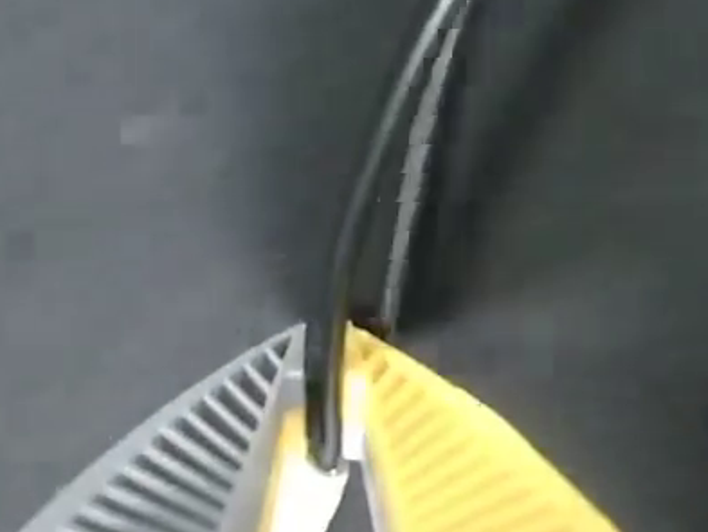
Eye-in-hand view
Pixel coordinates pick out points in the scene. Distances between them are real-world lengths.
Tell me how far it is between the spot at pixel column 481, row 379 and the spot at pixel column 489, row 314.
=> 1.1 centimeters.
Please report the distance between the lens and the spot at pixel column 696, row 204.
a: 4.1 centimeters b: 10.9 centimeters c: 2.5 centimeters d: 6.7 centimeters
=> b
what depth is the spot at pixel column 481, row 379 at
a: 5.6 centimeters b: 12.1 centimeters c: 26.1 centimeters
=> b
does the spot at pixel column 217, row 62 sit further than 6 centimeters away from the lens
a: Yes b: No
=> a
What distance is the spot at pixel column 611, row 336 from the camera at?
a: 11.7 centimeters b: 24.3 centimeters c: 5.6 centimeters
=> a
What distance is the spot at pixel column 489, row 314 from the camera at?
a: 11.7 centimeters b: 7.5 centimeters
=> a
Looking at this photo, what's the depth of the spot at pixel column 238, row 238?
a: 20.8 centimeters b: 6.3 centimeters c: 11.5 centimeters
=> c
